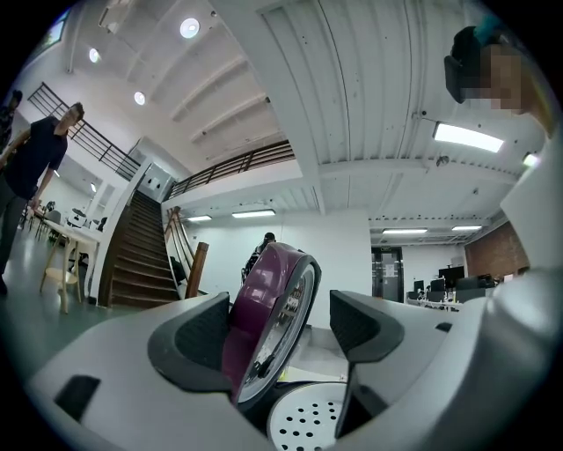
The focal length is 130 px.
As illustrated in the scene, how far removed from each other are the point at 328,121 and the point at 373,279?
17.226 feet

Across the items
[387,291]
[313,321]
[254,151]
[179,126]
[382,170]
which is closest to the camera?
[382,170]

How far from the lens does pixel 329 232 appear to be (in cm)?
276.1

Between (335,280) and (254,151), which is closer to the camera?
(335,280)

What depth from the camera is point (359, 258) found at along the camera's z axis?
2351mm

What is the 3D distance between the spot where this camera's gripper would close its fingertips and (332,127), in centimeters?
186.7

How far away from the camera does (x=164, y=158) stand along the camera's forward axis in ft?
15.536

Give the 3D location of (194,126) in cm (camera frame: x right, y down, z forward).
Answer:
(-396.0, -462.9, 459.5)

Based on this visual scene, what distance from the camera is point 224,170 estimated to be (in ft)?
10.789

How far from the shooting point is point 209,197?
2.849 m

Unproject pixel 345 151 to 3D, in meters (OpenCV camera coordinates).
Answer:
(0.897, -1.067, 1.611)

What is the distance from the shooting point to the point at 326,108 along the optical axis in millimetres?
1145

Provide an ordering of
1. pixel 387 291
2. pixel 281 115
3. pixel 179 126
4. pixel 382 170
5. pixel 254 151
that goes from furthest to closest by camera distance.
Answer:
pixel 179 126, pixel 387 291, pixel 254 151, pixel 382 170, pixel 281 115

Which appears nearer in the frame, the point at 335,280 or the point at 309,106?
the point at 309,106

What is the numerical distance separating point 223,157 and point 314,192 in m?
5.737

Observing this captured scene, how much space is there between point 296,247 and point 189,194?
3.314 m

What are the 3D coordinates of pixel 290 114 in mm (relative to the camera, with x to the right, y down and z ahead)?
(96, -1139, 1100)

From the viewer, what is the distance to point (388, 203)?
7.982 feet

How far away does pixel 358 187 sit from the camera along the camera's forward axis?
7.247 feet

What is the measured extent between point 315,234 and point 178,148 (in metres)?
7.188

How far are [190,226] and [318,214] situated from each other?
16.401ft

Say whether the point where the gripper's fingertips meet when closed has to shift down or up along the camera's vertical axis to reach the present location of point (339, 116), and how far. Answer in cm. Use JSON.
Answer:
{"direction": "up", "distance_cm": 132.0}

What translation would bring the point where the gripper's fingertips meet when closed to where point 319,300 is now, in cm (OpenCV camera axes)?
(73.3, 136.4, 220.4)

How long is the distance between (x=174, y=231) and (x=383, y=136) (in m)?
4.724

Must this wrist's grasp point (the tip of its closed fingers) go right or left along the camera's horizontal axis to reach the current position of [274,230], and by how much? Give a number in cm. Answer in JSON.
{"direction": "left", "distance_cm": 16.5}

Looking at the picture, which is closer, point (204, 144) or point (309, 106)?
point (309, 106)

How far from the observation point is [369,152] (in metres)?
1.528
